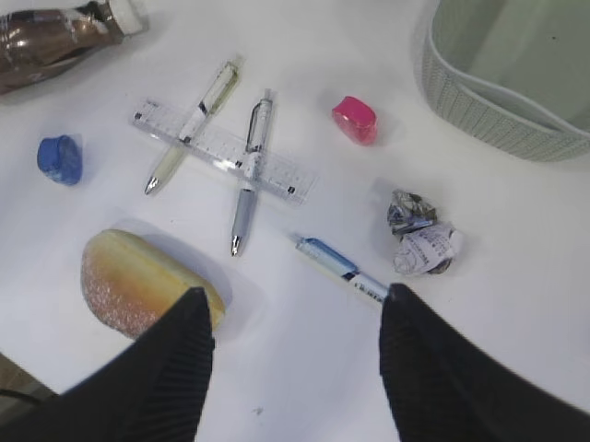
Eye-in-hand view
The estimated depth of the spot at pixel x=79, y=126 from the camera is 40.7 cm.
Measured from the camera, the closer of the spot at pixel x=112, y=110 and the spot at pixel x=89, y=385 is the spot at pixel x=89, y=385.
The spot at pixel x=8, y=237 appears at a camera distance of 38.7 cm.
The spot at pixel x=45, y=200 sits 39.2 cm from the camera.
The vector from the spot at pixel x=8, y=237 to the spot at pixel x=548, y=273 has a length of 43.6 cm.
